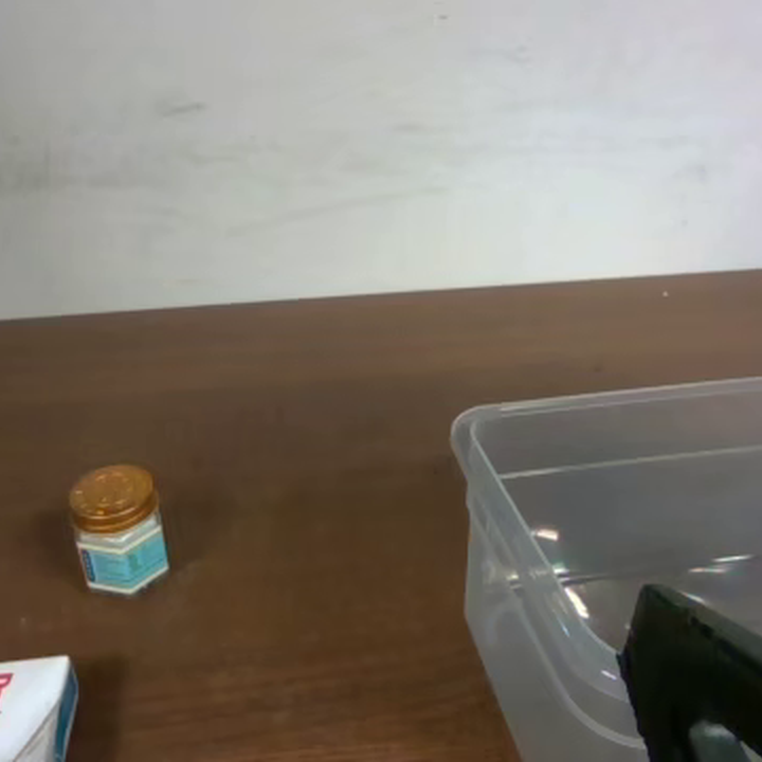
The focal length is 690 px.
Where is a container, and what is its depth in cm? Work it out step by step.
Location: (113, 498)
Endpoints: (108, 469), (128, 594)
Size in the image = √((128 - 108)² + (594 - 469)²) = 127 px
Physical size ≈ 5.9 cm
Depth = focal length · physical size / size in the image = 690 · 5.9 / 127 = 32.1 cm
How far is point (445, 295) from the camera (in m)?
0.627
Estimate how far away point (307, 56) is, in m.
0.535
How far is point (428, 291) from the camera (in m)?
0.638
